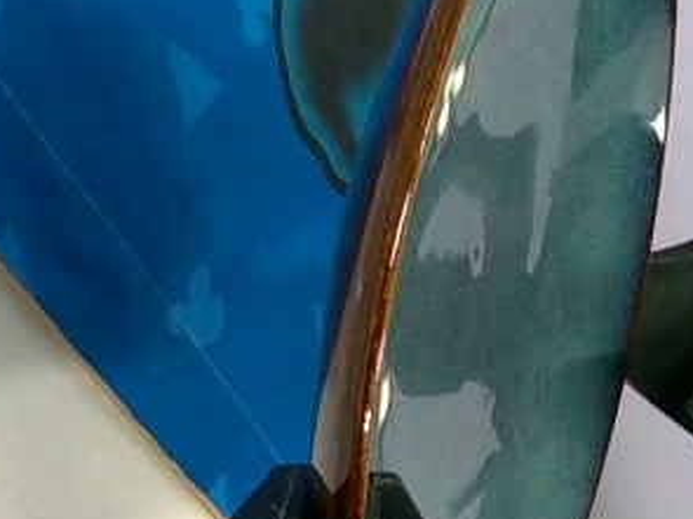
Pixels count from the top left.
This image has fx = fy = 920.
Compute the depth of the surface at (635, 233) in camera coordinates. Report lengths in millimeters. 248
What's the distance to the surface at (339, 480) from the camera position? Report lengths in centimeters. 12.1
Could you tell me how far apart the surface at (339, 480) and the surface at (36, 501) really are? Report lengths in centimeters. 25.1
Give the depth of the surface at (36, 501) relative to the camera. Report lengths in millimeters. 336
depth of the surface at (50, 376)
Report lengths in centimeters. 34.0
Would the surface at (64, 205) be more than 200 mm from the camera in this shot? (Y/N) Y
